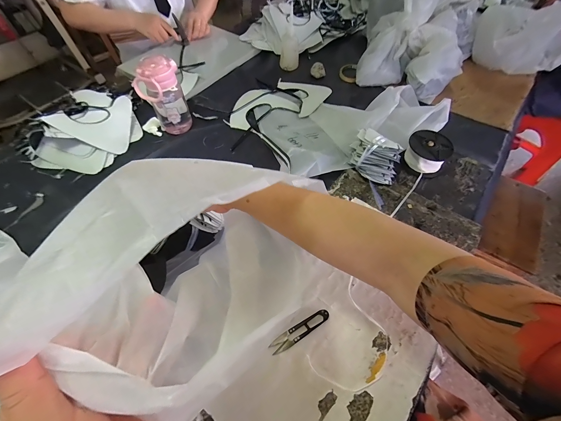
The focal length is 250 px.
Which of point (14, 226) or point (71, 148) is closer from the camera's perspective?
point (14, 226)

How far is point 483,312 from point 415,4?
0.847 m

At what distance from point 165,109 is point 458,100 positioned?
0.824 m

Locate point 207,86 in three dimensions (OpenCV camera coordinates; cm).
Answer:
(-22.3, -38.1, 78.3)

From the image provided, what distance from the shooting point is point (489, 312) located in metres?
0.181

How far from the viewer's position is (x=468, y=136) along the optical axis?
67.6cm

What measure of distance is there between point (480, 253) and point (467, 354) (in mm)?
706

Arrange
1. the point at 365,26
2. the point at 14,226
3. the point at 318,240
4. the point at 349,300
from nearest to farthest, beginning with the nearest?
the point at 318,240
the point at 349,300
the point at 14,226
the point at 365,26

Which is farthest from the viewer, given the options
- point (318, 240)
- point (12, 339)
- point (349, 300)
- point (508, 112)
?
point (508, 112)

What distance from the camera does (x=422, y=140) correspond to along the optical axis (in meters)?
0.566

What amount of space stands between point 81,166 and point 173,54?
65.0 cm

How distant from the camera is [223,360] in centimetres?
16.5

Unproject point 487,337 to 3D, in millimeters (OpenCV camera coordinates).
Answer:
(149, 92, 178)

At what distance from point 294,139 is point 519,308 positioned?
563 millimetres

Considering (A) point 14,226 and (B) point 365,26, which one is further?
(B) point 365,26

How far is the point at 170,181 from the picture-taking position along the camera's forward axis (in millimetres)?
226

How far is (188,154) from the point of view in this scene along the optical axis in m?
0.639

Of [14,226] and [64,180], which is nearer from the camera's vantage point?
[14,226]

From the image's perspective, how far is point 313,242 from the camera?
0.270 metres

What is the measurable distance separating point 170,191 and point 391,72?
2.735ft

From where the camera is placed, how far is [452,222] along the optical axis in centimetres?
50.2

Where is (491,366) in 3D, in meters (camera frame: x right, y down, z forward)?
(0.151, 0.112, 0.177)

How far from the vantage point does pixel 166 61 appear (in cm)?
56.4
